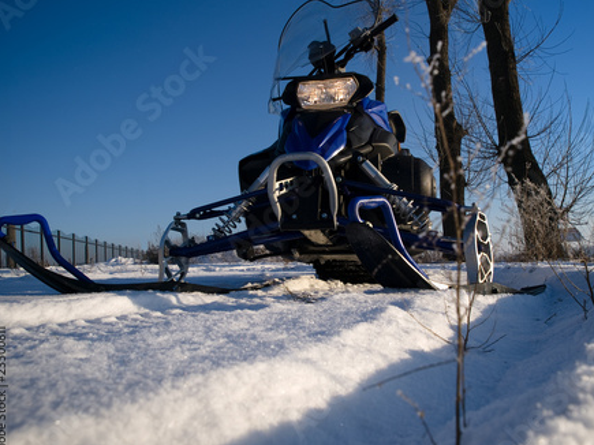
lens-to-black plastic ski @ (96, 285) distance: 5 feet
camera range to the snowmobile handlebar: 7 feet
